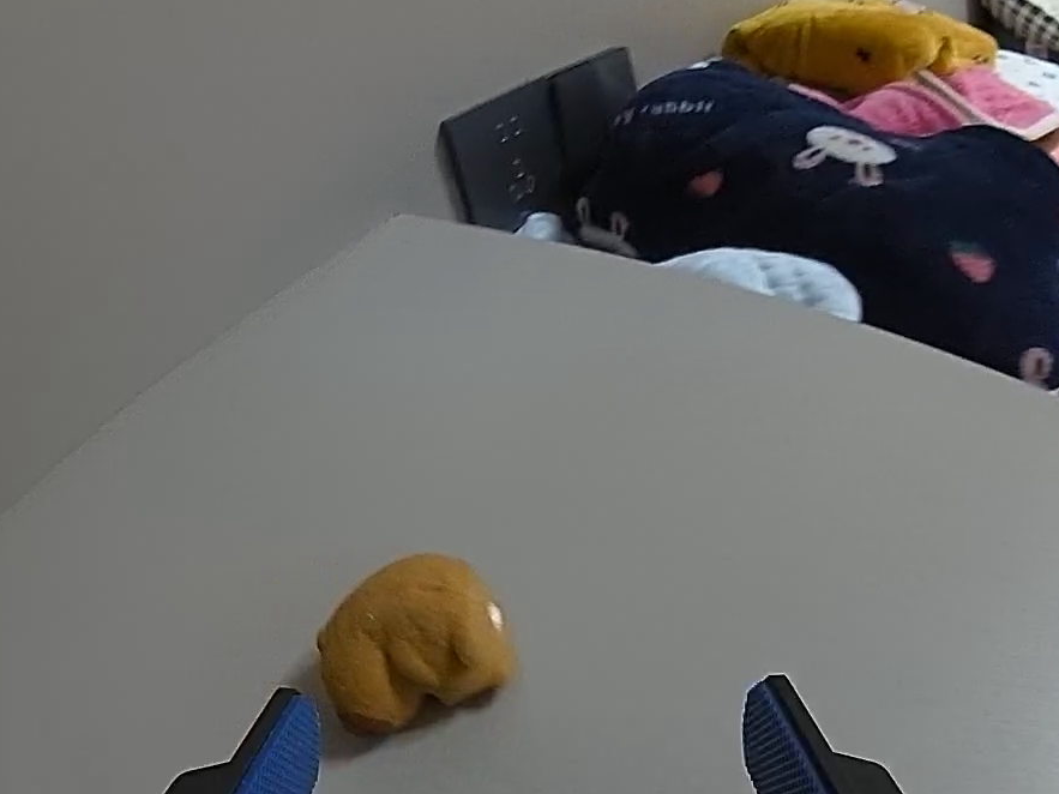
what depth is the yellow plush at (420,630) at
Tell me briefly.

The yellow plush at (420,630) lies at roughly 154 mm from the camera.

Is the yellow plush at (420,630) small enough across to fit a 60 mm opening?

Yes.

